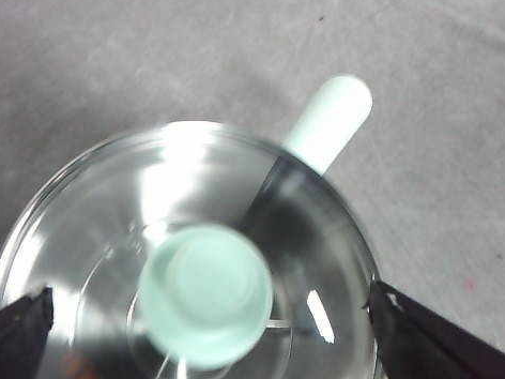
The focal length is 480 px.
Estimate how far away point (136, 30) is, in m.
0.41
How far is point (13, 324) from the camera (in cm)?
10.2
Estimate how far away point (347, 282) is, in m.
0.22
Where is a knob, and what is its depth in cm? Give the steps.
Pixel: (205, 294)
Endpoints: (168, 352), (245, 236)
Size in pixels = sqrt((245 - 168)**2 + (352 - 236)**2) = 139 px
Real size ~ 4.7 cm
Depth = focal length * real size / size in pixels = 480 * 4.7 / 139 = 16.2 cm
